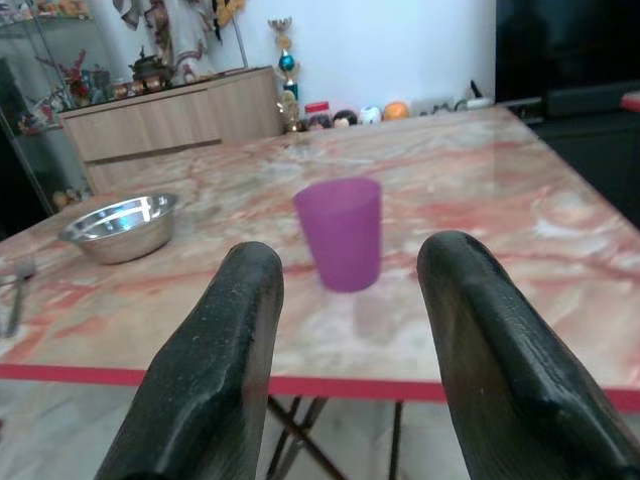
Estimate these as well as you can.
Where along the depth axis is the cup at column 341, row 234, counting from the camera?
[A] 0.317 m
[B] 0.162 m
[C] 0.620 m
[A]
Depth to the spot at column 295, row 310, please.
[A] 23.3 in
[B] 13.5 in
[B]
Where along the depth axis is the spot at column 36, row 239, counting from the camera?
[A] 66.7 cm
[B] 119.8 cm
[A]
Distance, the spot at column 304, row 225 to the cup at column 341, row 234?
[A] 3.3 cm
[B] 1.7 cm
[A]
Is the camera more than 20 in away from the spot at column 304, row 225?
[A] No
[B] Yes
[A]
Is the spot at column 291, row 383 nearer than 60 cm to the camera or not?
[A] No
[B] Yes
[B]
